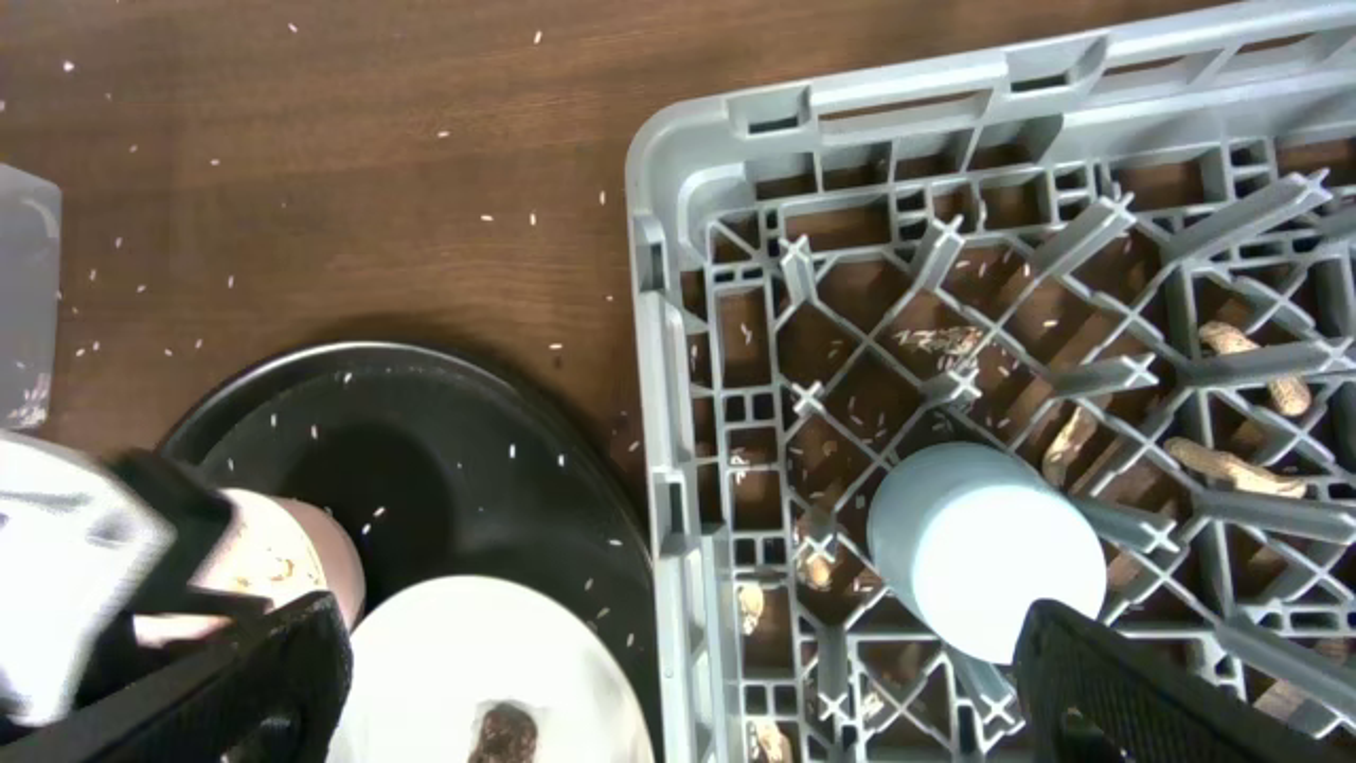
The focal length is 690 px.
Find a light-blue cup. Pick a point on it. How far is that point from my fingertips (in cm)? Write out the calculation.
Where the fingertips would meet: at (670, 633), depth ≈ 9.5 cm
Light-blue cup: at (986, 547), depth ≈ 21.0 cm
Forward = object depth - fingertip depth = 21.0 - 9.5 = 11.5 cm
Right of the fingertips ≈ 9.6 cm
Down from the fingertips ≈ 1.6 cm
Total distance = √(forward² + right² + down²) = √(11.5² + 9.6² + 1.6²) = 15.1 cm
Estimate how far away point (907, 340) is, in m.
0.32
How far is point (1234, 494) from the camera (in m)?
0.26
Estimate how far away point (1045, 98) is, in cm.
24.7
